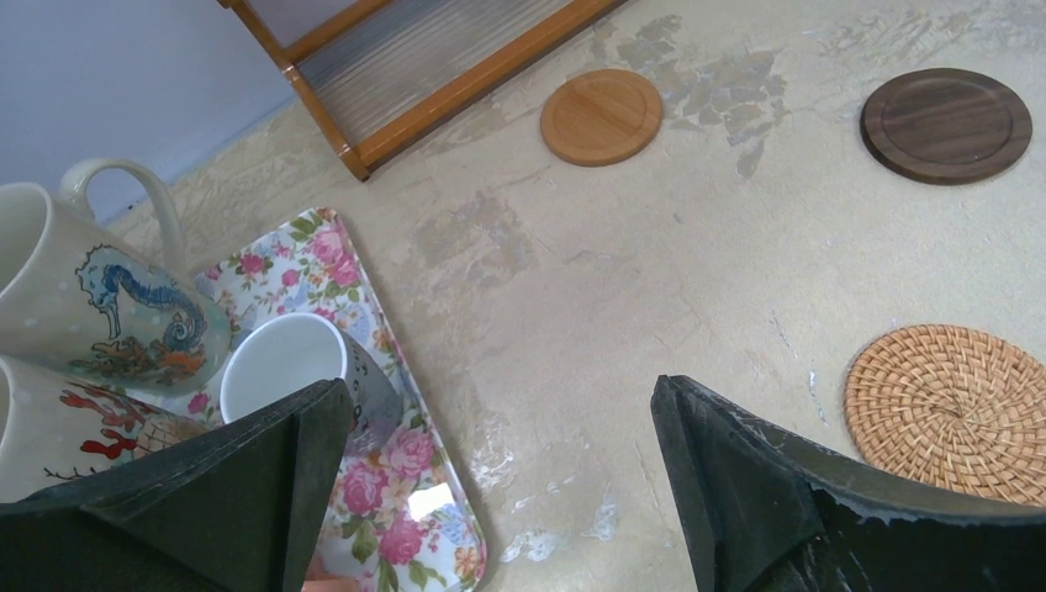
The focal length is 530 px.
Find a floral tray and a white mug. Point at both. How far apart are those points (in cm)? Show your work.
Floral tray: at (401, 537), depth ≈ 29.8 cm
White mug: at (295, 352), depth ≈ 28.5 cm
Difference across the image ≈ 11.9 cm
Depth difference = 29.8 − 28.5 = 1.3 cm
Distance = √(difference across the image² + depth difference²) = √(11.9² + 1.3²) = 12.0 cm
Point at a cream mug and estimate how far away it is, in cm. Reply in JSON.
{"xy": [110, 321], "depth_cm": 29.5}
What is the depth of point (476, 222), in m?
0.383
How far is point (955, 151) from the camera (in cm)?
31.8
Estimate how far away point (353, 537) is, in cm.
30.3
